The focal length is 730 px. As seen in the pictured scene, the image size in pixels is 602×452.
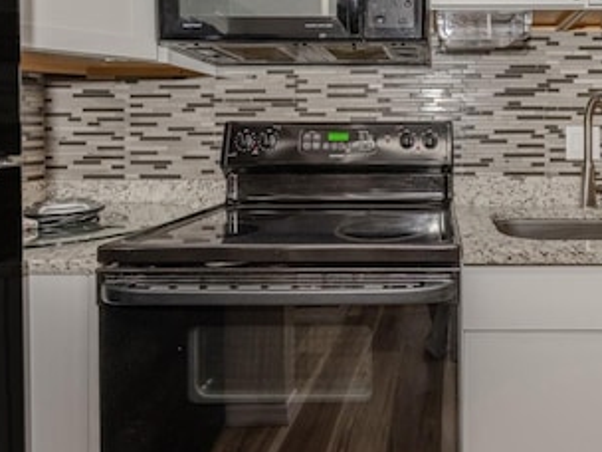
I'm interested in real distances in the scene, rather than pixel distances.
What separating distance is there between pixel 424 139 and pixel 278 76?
0.49 m

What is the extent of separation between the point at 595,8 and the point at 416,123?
0.58 m

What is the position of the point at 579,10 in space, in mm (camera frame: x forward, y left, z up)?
(1761, -718, 556)

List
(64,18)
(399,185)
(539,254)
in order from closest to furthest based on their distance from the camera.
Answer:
(539,254)
(64,18)
(399,185)

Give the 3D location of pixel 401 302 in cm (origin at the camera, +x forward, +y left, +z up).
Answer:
(144, -20, -15)

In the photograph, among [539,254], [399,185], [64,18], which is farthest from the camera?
[399,185]

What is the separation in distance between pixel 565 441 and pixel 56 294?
1.10 metres

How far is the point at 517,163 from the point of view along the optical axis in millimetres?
2083

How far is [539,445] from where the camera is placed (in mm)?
1521

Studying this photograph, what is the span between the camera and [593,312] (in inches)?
58.0

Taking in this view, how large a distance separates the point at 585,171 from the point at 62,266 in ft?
4.42

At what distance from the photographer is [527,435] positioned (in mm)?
1525

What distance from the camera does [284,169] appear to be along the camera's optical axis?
2109 millimetres

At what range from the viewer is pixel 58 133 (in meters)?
2.31

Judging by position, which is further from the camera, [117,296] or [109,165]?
[109,165]

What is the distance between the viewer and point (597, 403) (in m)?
1.49

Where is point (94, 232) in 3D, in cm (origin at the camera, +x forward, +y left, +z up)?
(180, 47, -1)

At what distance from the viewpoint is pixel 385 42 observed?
5.75ft

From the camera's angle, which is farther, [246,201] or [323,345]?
[246,201]

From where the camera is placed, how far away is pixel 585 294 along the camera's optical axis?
4.84 feet

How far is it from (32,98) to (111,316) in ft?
3.23

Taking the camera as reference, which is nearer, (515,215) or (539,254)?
(539,254)

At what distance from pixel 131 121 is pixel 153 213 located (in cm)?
34
